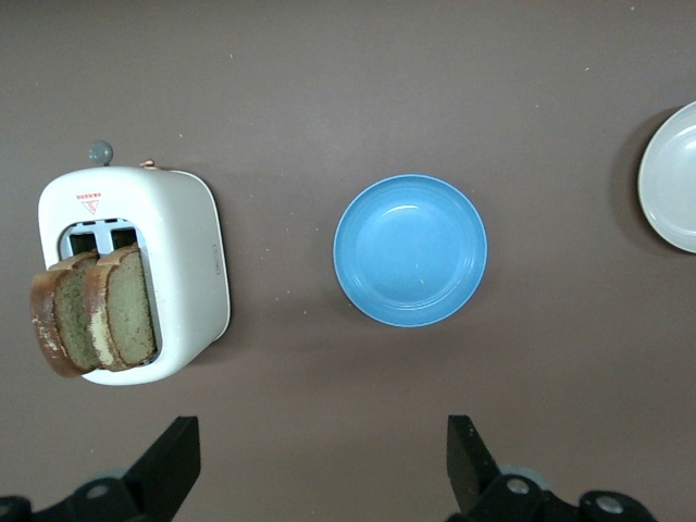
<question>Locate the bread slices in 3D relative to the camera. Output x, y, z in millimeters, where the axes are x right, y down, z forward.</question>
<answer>[-215, 38, 348]</answer>
